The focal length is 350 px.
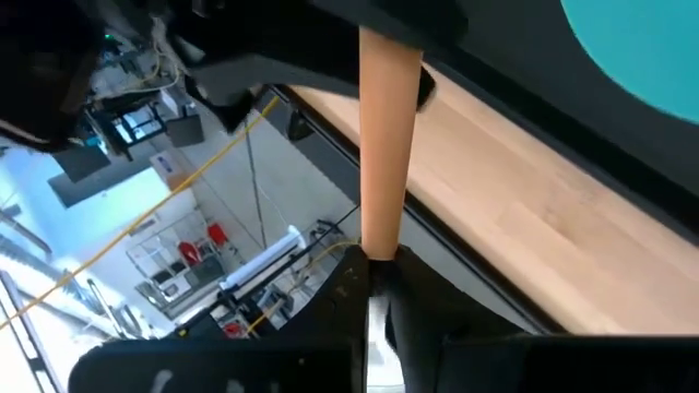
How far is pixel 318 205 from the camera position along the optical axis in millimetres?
2816

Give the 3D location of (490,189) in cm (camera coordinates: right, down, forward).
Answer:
(15.1, -1.2, 38.4)

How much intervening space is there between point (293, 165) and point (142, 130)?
2.108 m

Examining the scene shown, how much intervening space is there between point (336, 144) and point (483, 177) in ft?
0.791

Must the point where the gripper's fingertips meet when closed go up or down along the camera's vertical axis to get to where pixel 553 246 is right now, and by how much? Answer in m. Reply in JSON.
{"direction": "down", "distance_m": 0.028}

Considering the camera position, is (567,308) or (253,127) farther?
(253,127)

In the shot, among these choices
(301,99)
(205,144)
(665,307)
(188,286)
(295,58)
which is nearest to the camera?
(295,58)

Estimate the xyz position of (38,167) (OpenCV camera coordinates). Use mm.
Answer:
(-3951, -410, 4401)

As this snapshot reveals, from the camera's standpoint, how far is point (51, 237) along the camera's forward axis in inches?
182.60

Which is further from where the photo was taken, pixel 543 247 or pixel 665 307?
pixel 543 247

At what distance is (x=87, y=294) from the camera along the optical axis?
467.2 centimetres

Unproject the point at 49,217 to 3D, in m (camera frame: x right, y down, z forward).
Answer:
(-3.976, 0.232, 4.588)

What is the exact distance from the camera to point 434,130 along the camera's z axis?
40.1 cm

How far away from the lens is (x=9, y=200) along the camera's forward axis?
4.339m

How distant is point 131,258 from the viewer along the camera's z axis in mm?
4843

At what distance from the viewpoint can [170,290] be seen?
4.769 m

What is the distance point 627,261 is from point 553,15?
0.219 meters

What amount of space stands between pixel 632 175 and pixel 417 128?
217 mm

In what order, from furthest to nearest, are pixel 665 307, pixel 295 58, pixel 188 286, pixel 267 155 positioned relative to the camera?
pixel 188 286 > pixel 267 155 > pixel 665 307 > pixel 295 58

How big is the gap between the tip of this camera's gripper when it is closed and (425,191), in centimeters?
37.4

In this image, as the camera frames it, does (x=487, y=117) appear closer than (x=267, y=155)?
Yes

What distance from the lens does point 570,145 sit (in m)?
0.276

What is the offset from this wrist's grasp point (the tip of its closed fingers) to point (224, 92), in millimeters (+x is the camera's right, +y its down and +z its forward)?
(-58, -59, 22)

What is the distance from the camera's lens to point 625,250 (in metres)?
0.305

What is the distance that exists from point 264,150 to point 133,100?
5.815ft

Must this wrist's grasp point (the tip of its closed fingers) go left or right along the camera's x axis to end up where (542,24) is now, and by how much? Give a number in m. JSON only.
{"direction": "right", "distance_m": 0.132}

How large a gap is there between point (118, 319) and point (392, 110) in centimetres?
574.5
